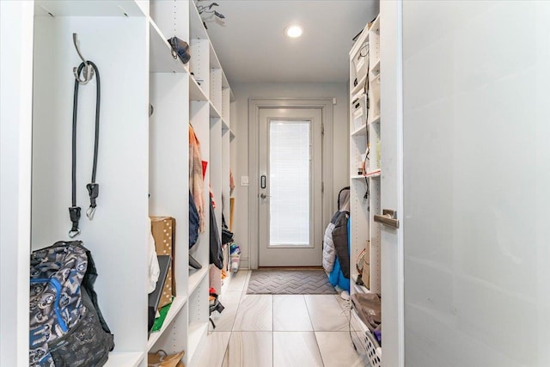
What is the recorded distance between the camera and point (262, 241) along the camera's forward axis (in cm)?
335

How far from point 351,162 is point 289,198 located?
1314 millimetres

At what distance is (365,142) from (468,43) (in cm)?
161

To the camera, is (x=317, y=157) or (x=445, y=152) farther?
(x=317, y=157)

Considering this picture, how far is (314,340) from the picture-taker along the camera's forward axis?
1.75 metres

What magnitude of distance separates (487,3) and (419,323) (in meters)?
0.89

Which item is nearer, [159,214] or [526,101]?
[526,101]

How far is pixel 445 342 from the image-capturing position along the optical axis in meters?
0.71

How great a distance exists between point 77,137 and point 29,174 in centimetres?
46

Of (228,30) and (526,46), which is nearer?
(526,46)

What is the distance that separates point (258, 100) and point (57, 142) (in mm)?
2741

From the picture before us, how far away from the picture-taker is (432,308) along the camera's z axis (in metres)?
0.76

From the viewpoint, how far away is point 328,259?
2.67m

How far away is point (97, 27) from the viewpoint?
855 millimetres

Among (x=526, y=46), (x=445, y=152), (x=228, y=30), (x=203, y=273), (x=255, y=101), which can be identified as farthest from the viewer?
(x=255, y=101)

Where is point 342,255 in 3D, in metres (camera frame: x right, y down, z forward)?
(0.66, 0.71, 2.52)

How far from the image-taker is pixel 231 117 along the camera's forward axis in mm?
3225

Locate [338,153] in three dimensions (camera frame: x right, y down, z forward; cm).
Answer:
(83, -40, 337)

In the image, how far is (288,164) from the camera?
3.39m

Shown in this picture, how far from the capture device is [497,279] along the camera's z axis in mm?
559

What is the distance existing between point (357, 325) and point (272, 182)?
1937mm

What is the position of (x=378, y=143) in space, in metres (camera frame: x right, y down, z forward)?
(0.72, -0.28, 1.78)

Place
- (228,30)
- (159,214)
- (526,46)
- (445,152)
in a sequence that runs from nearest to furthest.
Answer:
(526,46) < (445,152) < (159,214) < (228,30)
